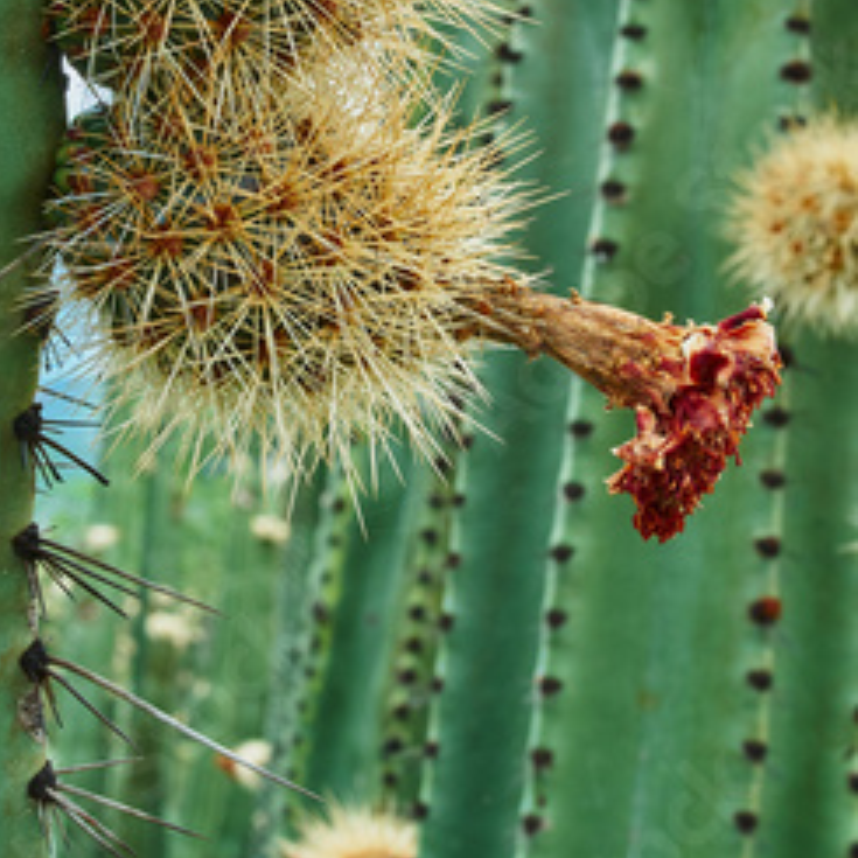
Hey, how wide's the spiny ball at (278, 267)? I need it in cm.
Roughly 6.0 cm.

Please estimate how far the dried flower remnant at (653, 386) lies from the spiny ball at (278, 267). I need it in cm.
Roughly 5.3 cm.

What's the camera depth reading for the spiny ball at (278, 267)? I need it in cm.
Roughly 38.6 cm.

